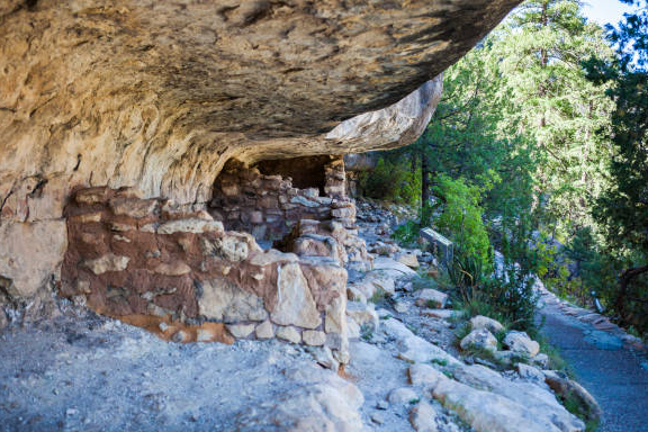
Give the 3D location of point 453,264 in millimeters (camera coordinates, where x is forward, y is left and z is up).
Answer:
(5846, -1629, -613)

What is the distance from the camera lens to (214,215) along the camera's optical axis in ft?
21.5

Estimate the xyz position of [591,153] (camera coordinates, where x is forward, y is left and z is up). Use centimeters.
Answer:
(1324, -760, 178)

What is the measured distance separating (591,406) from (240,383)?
2.74m

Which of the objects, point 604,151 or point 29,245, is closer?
point 29,245

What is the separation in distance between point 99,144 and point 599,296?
900 cm

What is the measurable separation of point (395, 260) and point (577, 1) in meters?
13.2

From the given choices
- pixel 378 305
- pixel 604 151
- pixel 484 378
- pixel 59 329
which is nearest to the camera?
pixel 59 329

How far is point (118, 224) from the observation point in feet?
8.32

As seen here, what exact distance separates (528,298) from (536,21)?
538 inches

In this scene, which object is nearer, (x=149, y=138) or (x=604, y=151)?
(x=149, y=138)

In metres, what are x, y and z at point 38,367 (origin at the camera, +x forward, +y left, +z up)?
(2.05, 1.25, -0.66)

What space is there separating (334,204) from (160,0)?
15.8 feet

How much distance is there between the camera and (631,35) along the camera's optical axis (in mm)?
6977

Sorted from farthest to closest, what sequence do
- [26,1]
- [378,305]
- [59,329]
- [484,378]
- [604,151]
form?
[604,151], [378,305], [484,378], [59,329], [26,1]

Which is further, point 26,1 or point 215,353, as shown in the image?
point 215,353

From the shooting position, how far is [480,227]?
24.9ft

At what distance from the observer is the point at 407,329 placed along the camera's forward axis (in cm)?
400

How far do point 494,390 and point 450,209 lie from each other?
5130mm

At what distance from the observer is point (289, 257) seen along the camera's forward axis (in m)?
2.62

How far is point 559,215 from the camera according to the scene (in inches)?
519

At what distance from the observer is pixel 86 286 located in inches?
100

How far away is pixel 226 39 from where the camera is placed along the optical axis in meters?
2.20
